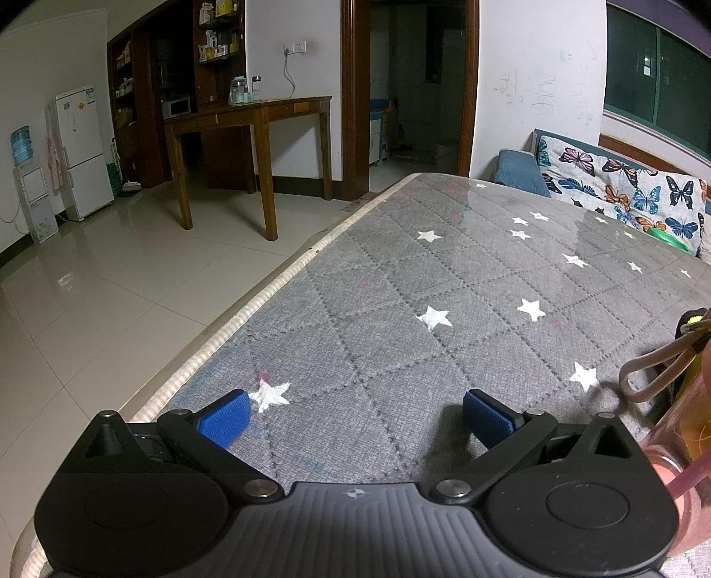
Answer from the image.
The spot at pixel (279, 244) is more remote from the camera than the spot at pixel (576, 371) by 1.53 metres.
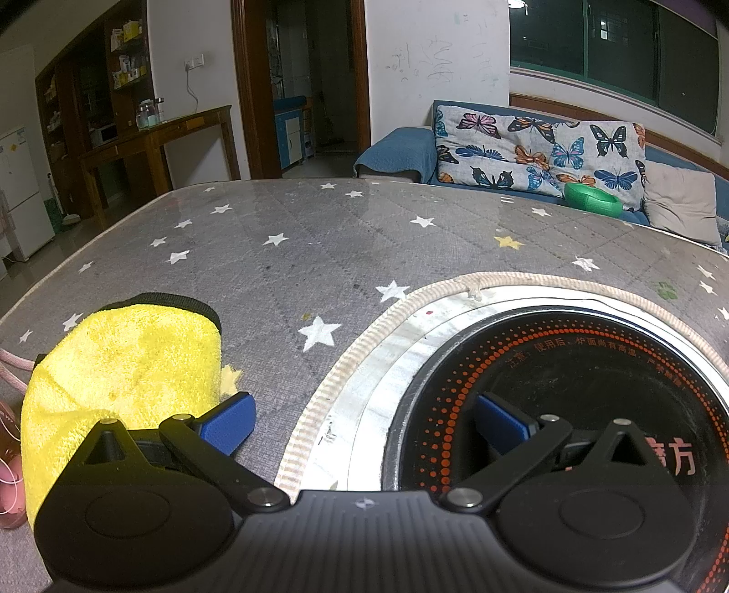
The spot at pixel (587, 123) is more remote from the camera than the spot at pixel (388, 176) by 0.20 metres.
